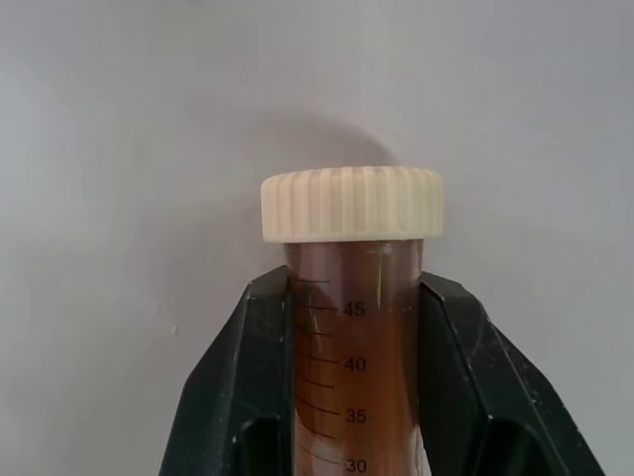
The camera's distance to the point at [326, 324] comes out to 8.1 cm.
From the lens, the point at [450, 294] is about 8.0 cm away.
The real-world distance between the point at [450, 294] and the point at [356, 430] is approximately 2.9 cm.
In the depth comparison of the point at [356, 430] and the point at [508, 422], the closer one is the point at [508, 422].
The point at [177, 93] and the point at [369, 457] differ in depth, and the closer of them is the point at [369, 457].
